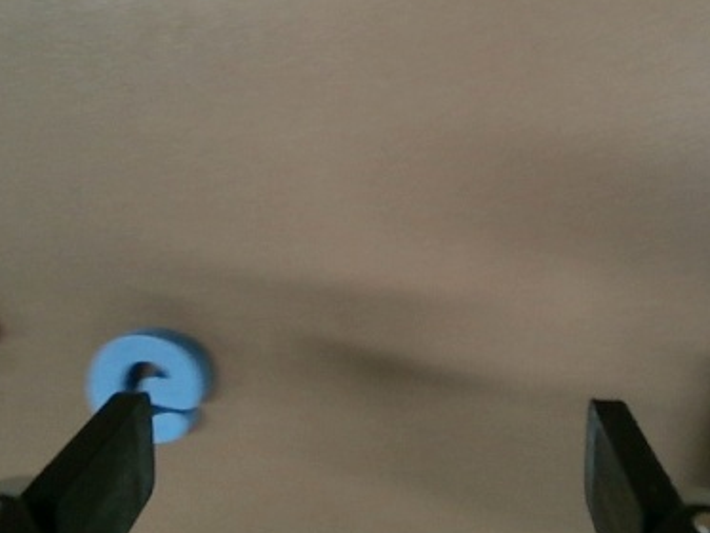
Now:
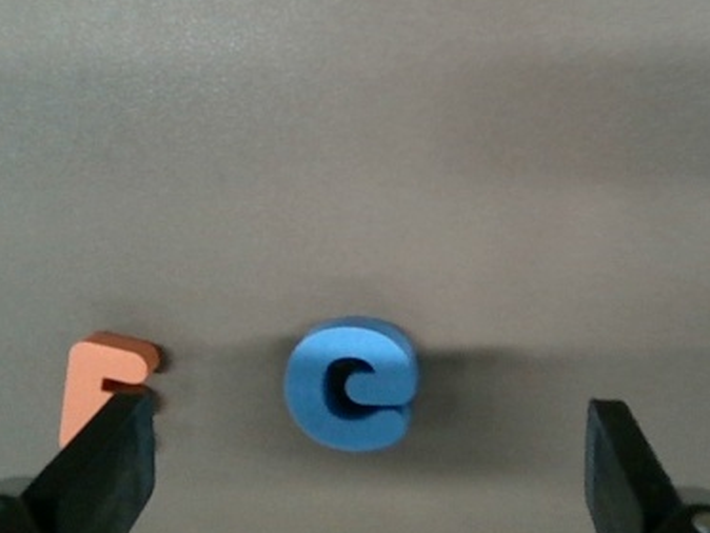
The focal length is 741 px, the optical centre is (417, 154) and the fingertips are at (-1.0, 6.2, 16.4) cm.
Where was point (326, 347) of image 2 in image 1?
[131, 350]
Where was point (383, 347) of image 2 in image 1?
[179, 360]
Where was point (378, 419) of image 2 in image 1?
[163, 418]
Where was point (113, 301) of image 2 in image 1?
out of view
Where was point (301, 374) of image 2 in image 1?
[105, 367]
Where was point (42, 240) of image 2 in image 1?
out of view
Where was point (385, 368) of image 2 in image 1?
[177, 377]
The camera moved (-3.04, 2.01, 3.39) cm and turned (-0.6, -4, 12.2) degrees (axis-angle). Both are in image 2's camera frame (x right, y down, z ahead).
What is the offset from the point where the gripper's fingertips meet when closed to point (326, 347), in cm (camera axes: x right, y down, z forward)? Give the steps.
Match in image 1: (131, 350)
Lens distortion: small
Corrected for the turn = (131, 350) rotated by (0.6, 4, -12.2) degrees = (235, 387)
Parallax in x = 235 - 326 = -91 px
Pixels from centre = 235 - 417 = -182 px
Depth = (focal length * move right - pixels from centre * move ahead) / parallax = (741 * (-3.04) - (-182) * 3.39) / (-91) = (-2252.64 - (-616.98)) / (-91) = -1635.66 / (-91) = 18.0 cm
Right of the camera = (x - centre x) * depth / focal length = (326 - 417) * 18.0 / 741 = -2.2 cm
Down from the camera = (y - centre y) * depth / focal length = (347 - 154) * 18.0 / 741 = 4.7 cm
From the fingertips = (right, down, depth) - fingertips = (-2.2, 4.7, 18.0) - (-1.0, 6.2, 16.4) = (-1.2, -1.5, 1.6) cm
If I closed now, would that point be between the fingertips? no
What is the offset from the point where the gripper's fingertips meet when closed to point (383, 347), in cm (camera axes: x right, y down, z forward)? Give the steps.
Match in image 1: (179, 360)
Lens distortion: small
Corrected for the turn = (179, 360) rotated by (0.6, 4, -12.2) degrees = (282, 387)
Parallax in x = 282 - 383 = -101 px
Pixels from centre = 282 - 417 = -135 px
Depth = (focal length * move right - pixels from centre * move ahead) / parallax = (741 * (-3.04) - (-135) * 3.39) / (-101) = (-2252.64 - (-457.65)) / (-101) = -1794.99 / (-101) = 17.8 cm
Right of the camera = (x - centre x) * depth / focal length = (383 - 417) * 17.8 / 741 = -0.8 cm
Down from the camera = (y - centre y) * depth / focal length = (347 - 154) * 17.8 / 741 = 4.6 cm
From the fingertips = (right, down, depth) - fingertips = (-0.8, 4.6, 17.8) - (-1.0, 6.2, 16.4) = (0.2, -1.6, 1.4) cm
If I closed now, would that point be between the fingertips? maybe
